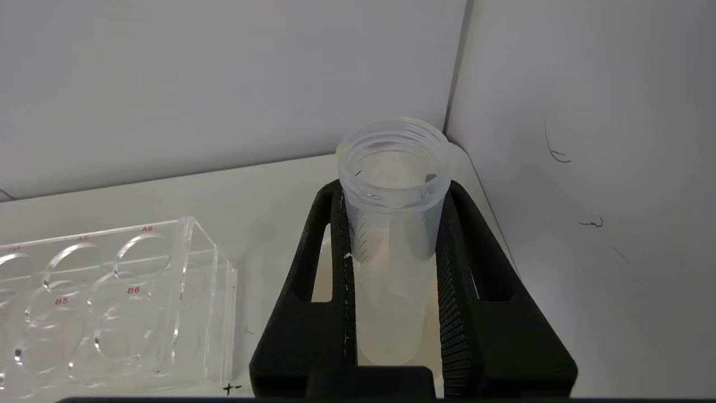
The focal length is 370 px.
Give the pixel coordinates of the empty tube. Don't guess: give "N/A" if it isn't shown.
column 393, row 224

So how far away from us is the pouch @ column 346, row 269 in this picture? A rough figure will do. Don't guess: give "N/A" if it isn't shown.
N/A

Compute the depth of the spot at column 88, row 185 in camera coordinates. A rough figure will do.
Roughly 324 millimeters.

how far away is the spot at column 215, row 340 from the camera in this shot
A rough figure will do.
Roughly 235 millimeters.

